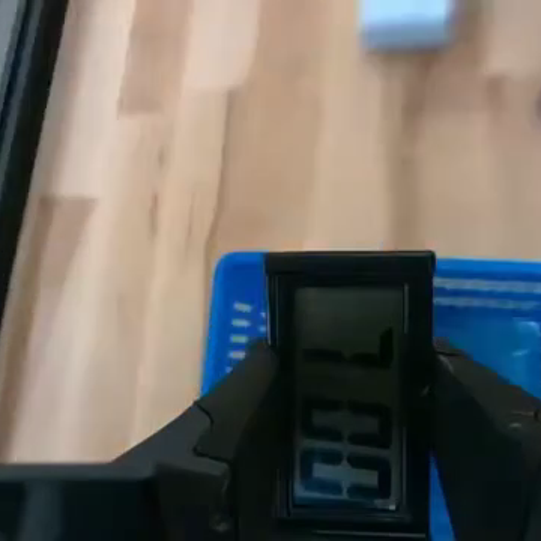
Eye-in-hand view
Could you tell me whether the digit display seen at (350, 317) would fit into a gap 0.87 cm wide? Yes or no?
No
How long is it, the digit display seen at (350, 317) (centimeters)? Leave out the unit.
4.3
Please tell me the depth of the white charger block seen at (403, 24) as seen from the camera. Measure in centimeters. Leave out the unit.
25.3
